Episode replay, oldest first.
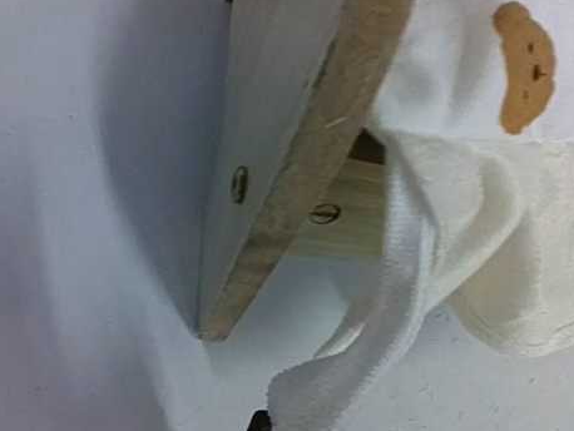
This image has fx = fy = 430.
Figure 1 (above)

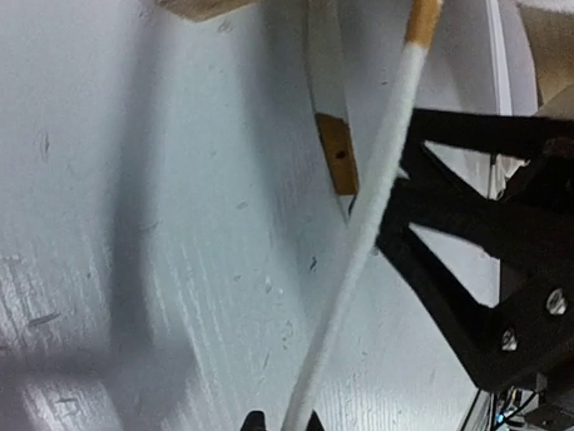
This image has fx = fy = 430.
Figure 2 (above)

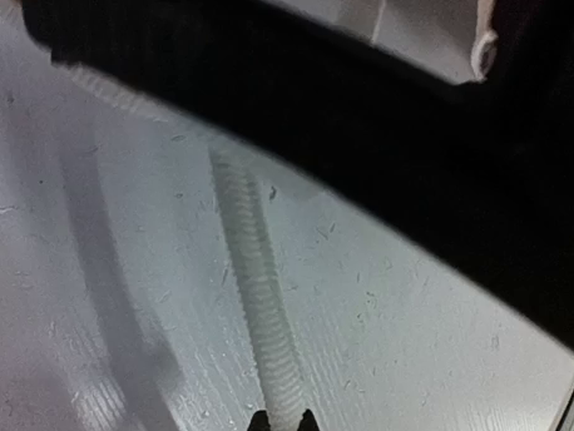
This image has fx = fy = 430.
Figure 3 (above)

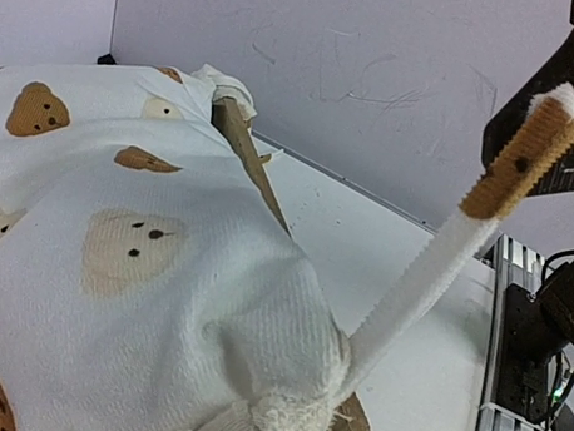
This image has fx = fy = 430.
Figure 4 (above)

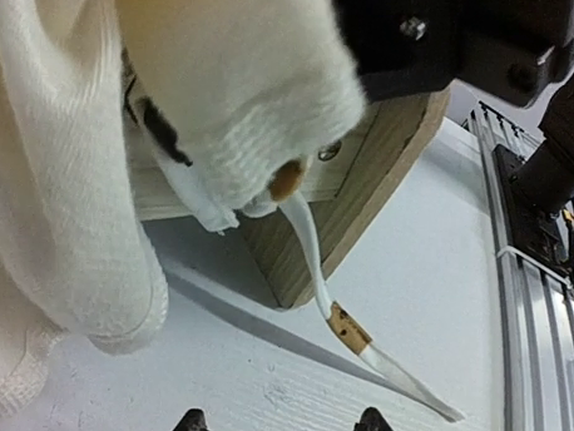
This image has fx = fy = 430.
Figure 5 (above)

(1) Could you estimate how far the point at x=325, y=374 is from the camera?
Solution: Relative to the camera, the point at x=325, y=374 sits at a depth of 0.201 m.
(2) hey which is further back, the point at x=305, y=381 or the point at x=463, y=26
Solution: Of the point at x=305, y=381 and the point at x=463, y=26, the camera is farther from the point at x=305, y=381.
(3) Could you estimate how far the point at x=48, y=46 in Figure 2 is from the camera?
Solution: Looking through the camera, the point at x=48, y=46 in Figure 2 is about 0.073 m away.
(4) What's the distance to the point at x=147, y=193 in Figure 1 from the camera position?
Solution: As far as I can tell, the point at x=147, y=193 in Figure 1 is 0.232 m from the camera.
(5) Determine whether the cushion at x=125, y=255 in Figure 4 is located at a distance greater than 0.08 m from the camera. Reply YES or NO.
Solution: YES
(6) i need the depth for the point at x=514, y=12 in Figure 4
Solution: The distance from the camera to the point at x=514, y=12 in Figure 4 is 0.433 m.
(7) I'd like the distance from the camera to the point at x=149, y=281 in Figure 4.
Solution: The depth of the point at x=149, y=281 in Figure 4 is 0.115 m.
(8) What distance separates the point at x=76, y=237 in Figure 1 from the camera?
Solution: The depth of the point at x=76, y=237 in Figure 1 is 0.204 m.
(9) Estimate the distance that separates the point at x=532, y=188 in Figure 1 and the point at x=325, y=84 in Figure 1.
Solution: The distance of the point at x=532, y=188 in Figure 1 from the point at x=325, y=84 in Figure 1 is about 0.081 m.
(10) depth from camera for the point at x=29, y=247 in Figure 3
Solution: Measured from the camera, the point at x=29, y=247 in Figure 3 is 0.108 m away.
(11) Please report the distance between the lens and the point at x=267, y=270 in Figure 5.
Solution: Relative to the camera, the point at x=267, y=270 in Figure 5 sits at a depth of 0.226 m.
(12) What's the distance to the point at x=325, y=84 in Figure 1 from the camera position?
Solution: The distance between the lens and the point at x=325, y=84 in Figure 1 is 0.078 m.
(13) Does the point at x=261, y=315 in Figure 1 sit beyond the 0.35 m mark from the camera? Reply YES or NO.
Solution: NO
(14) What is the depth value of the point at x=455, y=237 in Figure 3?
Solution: The distance from the camera to the point at x=455, y=237 in Figure 3 is 0.041 m.
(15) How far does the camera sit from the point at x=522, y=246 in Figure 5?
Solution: The distance between the camera and the point at x=522, y=246 in Figure 5 comes out to 0.330 m.
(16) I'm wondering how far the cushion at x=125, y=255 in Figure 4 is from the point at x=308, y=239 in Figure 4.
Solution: The 3D distance between the point at x=308, y=239 in Figure 4 and the cushion at x=125, y=255 in Figure 4 comes to 0.396 m.
